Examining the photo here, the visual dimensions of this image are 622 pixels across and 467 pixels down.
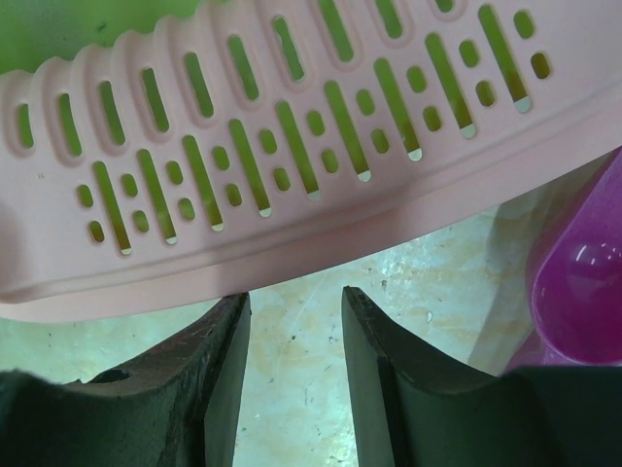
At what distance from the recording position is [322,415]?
0.785 ft

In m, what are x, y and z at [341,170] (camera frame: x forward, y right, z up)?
(0.107, 0.008, 0.016)

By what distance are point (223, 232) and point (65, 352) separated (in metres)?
0.180

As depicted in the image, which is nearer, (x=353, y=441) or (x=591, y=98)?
(x=591, y=98)

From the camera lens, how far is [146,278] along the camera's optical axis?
12.0cm

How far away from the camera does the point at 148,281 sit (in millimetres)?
121

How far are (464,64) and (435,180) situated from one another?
29 mm

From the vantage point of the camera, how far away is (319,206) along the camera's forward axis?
0.110 metres

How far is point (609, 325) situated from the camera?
6.75 inches

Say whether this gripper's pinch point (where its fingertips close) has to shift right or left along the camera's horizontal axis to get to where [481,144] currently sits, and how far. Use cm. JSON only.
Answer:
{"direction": "right", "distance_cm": 4.7}

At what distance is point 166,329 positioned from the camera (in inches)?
8.90

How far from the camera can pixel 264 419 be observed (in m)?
0.242

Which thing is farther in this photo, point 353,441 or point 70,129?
point 353,441

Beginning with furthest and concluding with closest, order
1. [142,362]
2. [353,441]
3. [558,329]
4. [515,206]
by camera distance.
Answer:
[353,441]
[515,206]
[558,329]
[142,362]

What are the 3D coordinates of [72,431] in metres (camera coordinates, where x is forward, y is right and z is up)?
(0.039, -0.023, -0.019)

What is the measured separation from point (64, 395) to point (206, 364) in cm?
4.6

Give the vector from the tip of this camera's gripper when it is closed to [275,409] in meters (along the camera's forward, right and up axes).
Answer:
(0.091, -0.016, -0.079)

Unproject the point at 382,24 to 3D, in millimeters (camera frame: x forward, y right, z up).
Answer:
(99, 17, 49)

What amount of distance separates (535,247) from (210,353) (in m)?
0.153

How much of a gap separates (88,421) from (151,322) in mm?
196

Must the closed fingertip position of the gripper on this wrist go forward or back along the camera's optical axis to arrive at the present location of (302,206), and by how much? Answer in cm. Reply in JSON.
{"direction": "back", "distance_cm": 3.9}

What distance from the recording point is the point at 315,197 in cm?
11.0

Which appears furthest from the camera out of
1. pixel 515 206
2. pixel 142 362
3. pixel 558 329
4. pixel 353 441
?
pixel 353 441

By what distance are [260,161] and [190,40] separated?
0.036 metres

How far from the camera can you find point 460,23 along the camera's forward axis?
0.098m

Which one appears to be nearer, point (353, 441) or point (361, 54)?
point (361, 54)

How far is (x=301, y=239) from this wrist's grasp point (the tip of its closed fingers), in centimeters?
3.6
